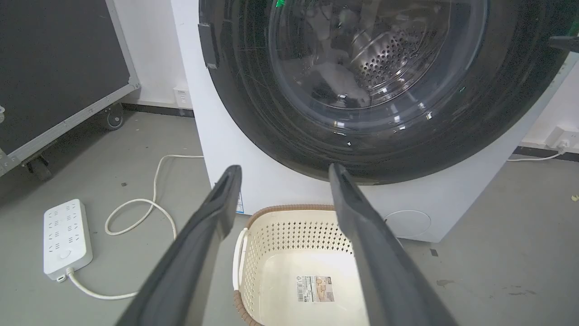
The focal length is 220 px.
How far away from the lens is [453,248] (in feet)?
1.933

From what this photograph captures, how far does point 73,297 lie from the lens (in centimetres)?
46.8

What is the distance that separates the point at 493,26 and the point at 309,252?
55.0 cm

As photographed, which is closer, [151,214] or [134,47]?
[151,214]

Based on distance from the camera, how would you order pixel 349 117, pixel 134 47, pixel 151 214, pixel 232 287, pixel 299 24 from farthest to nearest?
1. pixel 134 47
2. pixel 151 214
3. pixel 232 287
4. pixel 349 117
5. pixel 299 24

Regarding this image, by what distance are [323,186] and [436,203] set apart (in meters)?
0.254

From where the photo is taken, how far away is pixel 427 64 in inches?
14.18

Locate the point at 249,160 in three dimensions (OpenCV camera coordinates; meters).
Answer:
(-0.085, 0.004, 0.492)

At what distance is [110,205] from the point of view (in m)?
0.675

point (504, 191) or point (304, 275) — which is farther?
point (504, 191)

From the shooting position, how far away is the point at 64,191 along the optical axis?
72.0 cm

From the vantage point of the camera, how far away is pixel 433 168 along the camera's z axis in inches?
15.07

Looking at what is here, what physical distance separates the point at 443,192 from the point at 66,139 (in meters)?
1.447

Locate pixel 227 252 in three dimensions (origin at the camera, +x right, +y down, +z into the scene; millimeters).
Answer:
(-153, 240, 561)

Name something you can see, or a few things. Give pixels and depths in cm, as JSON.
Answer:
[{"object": "washing machine door", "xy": [253, 112], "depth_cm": 38.6}, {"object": "perforated steel drum", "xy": [384, 63], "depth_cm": 37.9}]

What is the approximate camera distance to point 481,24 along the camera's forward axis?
0.288 m

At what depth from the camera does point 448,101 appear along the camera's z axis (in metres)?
0.343

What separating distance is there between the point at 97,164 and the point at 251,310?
2.726ft
